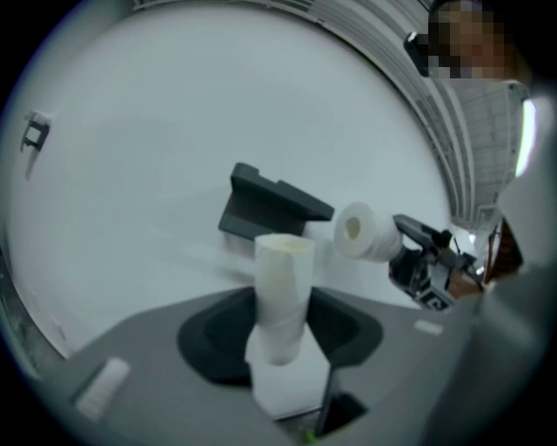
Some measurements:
Measured from the camera, the closer of the spot at pixel column 313, row 341 and the spot at pixel column 312, row 210 is the spot at pixel column 312, row 210.
The distance between the lens and the spot at pixel column 226, row 272 is 23cm.
In this image, the depth of the spot at pixel column 401, row 202 is roughly 43cm.
From the viewpoint of this photo, the spot at pixel column 322, row 125 is 31cm away.
Measured from the camera, the spot at pixel column 358, row 137 is 36cm away.
Judging by eye, the spot at pixel column 384, row 247 is 19cm from the camera.
